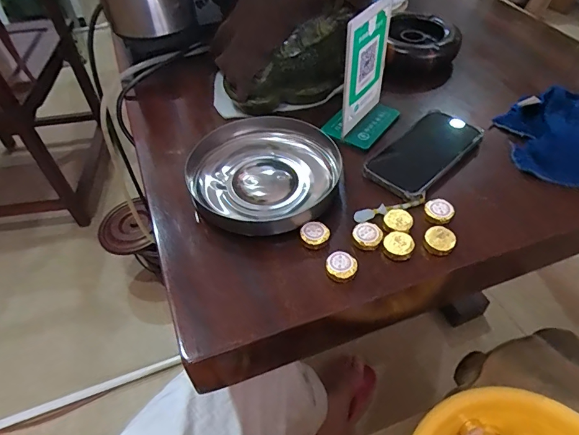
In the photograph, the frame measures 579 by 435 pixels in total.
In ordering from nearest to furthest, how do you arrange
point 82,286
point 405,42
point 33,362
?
point 405,42
point 33,362
point 82,286

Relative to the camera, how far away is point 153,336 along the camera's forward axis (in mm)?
1117

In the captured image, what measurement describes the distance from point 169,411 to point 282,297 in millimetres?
246

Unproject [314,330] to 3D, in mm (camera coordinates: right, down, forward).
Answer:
(25, 109, 399)

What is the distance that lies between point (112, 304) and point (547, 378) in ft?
3.575

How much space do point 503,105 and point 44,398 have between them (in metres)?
1.249

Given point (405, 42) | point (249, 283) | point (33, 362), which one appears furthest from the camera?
point (33, 362)

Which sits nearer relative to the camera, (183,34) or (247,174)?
(247,174)

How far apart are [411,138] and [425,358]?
0.810 m

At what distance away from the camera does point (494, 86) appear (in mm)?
682

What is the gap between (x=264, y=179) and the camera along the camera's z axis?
1.694 feet

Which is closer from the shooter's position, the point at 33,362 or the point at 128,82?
the point at 128,82

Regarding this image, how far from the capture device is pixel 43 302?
1249mm

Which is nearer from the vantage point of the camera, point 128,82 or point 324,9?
point 324,9

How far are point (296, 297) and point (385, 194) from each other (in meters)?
0.172

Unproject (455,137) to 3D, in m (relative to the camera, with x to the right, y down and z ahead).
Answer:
(0.211, -0.101, 0.522)

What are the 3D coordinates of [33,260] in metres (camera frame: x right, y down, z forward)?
(-0.802, 0.133, 1.287)

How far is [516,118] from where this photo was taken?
0.571 meters

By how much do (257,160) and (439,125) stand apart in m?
0.236

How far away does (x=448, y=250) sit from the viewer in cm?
42.3

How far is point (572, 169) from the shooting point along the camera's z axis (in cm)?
49.1

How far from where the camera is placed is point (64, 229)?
135.8 cm

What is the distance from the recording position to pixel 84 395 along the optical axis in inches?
40.44
